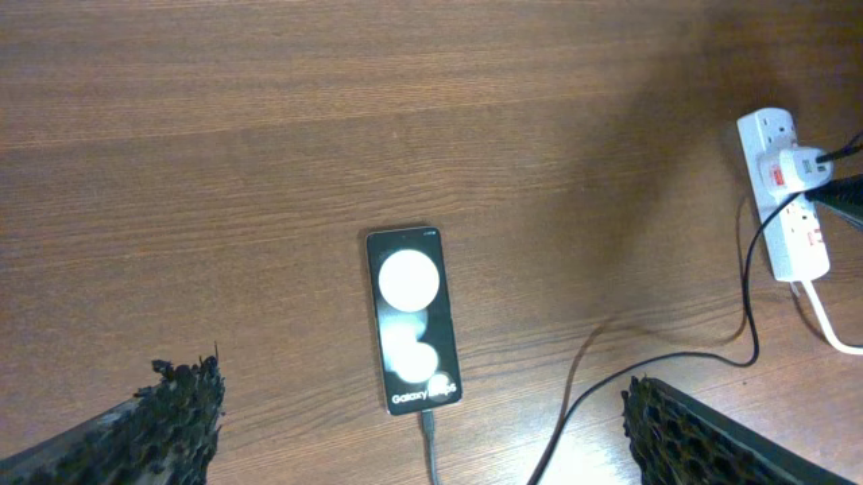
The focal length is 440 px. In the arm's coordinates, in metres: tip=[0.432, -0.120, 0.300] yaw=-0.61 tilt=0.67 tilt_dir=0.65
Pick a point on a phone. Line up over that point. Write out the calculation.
Phone: at (406, 249)
Spot straight below the gripper: (349, 338)
Error right in the picture ~ 0.049 m
Error up in the picture ~ 0.080 m
Picture right, in the arm's axes = (cos(yaw), sin(yaw)) = (cos(-0.61), sin(-0.61)) = (0.820, -0.573)
Picture up, in the arm's axes = (-sin(yaw), cos(yaw)) = (0.573, 0.820)
Move = error right * picture right + error up * picture up = 0.049 * (0.820, -0.573) + 0.080 * (0.573, 0.820) = (0.086, 0.038) m
New position = tip + move = (0.432, -0.120) + (0.086, 0.038) = (0.518, -0.082) m
Distance to move = sqrt(0.086**2 + 0.038**2) = 0.094 m
Lined up to begin with (within 0.02 m)? 0.094 >= 0.02, so no
